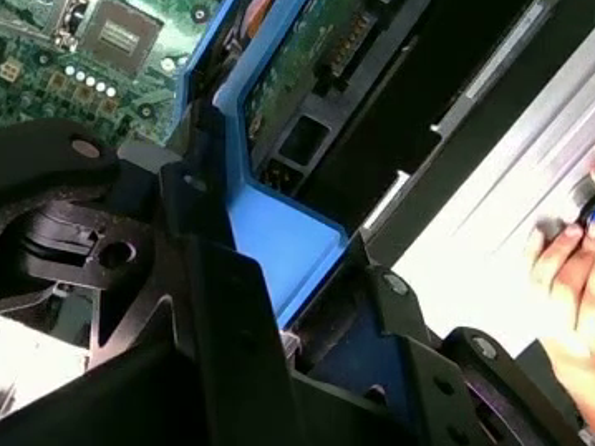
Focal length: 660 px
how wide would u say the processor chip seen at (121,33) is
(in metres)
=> Approximately 0.042 metres.
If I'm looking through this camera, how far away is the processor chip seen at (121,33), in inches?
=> Approximately 16.4 inches.
